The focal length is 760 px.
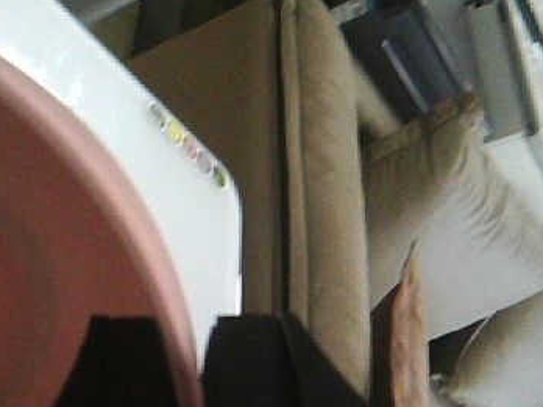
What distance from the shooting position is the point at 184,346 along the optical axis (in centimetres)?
9.7

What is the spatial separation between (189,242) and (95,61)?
7.78 inches

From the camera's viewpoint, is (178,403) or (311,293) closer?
(178,403)

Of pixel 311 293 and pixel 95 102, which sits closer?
pixel 95 102

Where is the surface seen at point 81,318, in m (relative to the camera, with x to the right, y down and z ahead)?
(-0.038, 0.023, 0.150)

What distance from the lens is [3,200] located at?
14.9 centimetres

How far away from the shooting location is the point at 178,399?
0.291ft

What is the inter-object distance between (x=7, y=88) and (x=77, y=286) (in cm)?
5.1

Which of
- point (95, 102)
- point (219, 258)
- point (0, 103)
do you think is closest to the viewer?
point (0, 103)

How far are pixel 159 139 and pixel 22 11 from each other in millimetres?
188

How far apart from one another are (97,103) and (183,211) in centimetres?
13.9

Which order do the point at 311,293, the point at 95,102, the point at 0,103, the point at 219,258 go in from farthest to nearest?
the point at 311,293 > the point at 219,258 > the point at 95,102 > the point at 0,103

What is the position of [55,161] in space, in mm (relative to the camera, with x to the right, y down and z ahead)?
(-39, -8, 137)

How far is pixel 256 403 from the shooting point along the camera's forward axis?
91 mm

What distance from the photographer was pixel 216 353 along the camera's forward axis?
0.100 m

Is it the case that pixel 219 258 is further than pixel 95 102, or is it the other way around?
pixel 219 258

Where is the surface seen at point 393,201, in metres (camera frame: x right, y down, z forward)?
(0.224, -0.004, 1.444)

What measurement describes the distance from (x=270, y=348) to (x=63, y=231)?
0.203ft

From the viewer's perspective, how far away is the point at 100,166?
112 millimetres

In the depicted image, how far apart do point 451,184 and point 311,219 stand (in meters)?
0.381

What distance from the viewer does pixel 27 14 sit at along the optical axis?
62.8 cm

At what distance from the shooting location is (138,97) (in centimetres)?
74.3

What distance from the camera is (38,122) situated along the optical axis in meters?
0.113
